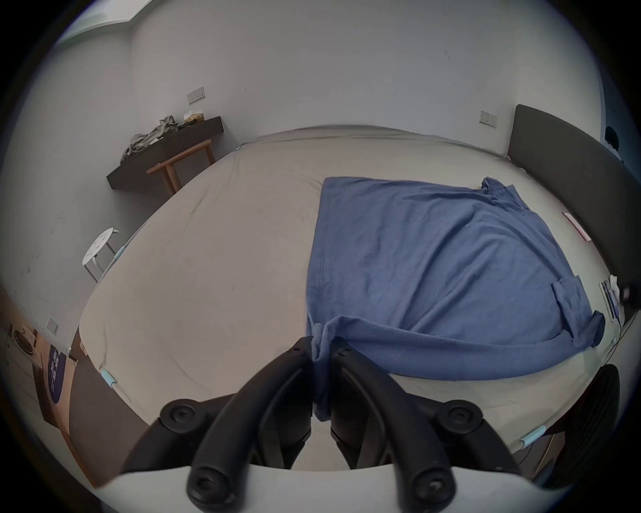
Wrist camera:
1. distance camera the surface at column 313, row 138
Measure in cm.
88.5 cm, roughly.
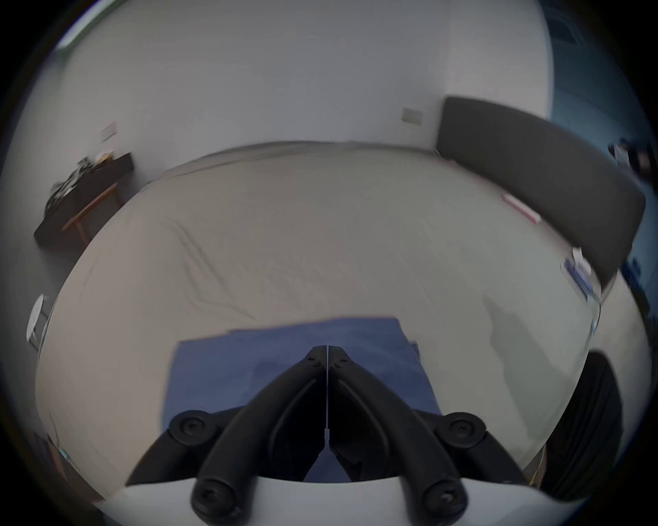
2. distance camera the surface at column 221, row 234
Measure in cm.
33.3 cm, roughly.
